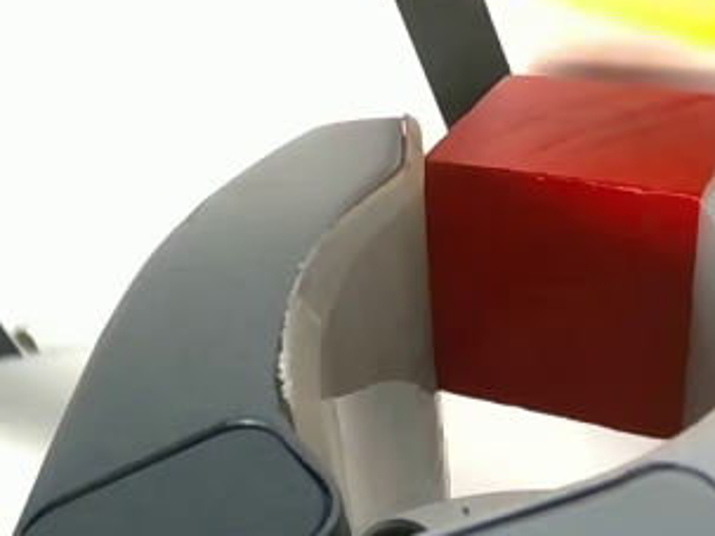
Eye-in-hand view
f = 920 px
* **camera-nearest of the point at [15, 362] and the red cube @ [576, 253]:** The red cube @ [576, 253]
